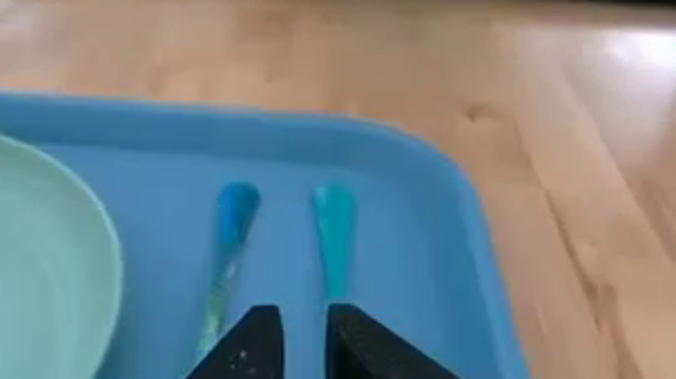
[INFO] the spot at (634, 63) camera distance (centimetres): 54.9
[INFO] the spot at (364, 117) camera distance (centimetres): 44.7
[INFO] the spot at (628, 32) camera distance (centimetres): 59.8
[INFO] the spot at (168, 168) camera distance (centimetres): 37.4
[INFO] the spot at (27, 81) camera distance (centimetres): 44.7
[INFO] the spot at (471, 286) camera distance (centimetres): 29.8
